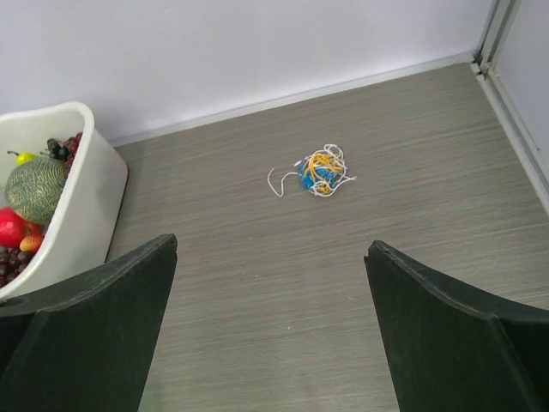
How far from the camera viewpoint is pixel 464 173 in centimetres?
50.3

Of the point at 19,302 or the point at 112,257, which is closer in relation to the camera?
the point at 19,302

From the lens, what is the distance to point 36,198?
1.816 ft

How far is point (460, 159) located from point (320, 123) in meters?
0.238

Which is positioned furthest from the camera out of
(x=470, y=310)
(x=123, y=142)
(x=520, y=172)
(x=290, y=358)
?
(x=123, y=142)

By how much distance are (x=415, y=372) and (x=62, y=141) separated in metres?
0.731

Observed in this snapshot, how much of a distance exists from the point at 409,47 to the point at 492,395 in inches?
25.69

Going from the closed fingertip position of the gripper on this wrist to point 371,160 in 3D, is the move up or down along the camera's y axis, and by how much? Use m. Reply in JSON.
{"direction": "up", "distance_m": 0.093}

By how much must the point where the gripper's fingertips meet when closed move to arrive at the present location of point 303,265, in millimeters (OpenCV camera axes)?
(43, 71, 350)

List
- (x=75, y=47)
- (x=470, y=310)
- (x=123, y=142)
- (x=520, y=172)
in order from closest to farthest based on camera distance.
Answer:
(x=470, y=310) → (x=520, y=172) → (x=75, y=47) → (x=123, y=142)

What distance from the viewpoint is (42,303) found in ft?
0.243

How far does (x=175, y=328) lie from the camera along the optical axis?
1.655 feet

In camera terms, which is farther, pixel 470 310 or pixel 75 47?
pixel 75 47

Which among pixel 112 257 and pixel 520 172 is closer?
pixel 520 172

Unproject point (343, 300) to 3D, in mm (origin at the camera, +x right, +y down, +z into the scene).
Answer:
(94, 131, 464)

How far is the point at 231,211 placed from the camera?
1.877 ft

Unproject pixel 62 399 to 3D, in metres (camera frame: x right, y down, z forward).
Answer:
(-0.049, 0.044, 0.076)

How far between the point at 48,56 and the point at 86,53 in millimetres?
64

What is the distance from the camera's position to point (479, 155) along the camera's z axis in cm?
51.0

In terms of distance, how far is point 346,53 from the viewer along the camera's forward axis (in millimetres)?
602

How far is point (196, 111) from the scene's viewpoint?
2.282 ft

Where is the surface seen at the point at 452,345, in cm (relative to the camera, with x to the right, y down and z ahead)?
(4.2, 3.3, 7.8)

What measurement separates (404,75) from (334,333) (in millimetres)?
470

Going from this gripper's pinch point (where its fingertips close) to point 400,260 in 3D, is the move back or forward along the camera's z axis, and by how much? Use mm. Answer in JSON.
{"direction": "back", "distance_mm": 35}

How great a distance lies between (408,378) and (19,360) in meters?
0.101

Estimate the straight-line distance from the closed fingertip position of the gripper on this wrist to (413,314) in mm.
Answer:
68

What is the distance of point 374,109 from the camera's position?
596 mm
